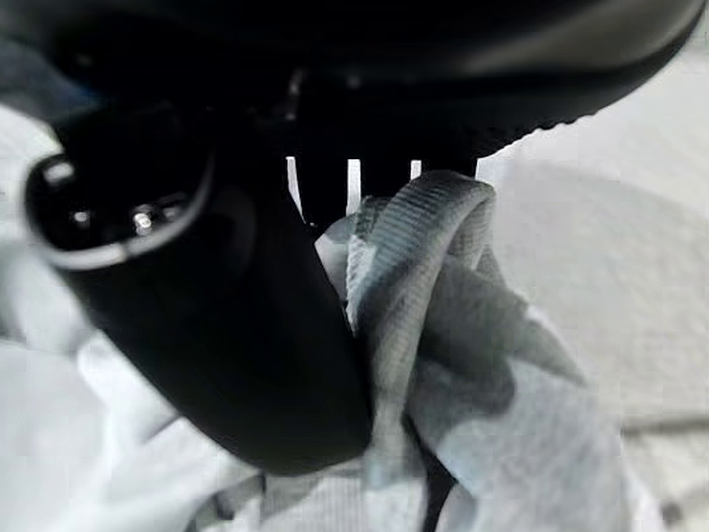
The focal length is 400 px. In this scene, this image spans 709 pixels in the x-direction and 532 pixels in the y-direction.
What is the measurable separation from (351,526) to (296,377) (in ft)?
0.127

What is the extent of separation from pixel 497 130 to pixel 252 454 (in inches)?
3.06

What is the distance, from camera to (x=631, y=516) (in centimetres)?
7.2

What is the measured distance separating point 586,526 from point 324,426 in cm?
5.1

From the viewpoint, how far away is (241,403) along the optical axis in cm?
7.1

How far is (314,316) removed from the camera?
7.0 centimetres

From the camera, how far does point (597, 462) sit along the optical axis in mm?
72

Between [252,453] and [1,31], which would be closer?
[1,31]

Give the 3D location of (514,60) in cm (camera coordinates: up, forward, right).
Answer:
(3.1, 6.0, 2.4)

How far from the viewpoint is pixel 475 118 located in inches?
2.76

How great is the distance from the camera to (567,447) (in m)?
0.073

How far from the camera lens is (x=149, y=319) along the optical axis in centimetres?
6.1

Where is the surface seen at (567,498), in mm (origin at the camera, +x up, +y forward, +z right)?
(-43, 71, 39)

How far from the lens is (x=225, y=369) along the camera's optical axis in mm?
67

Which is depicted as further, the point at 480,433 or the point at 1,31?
the point at 480,433

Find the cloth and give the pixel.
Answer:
[445,292]

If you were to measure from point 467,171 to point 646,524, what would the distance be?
0.081 metres
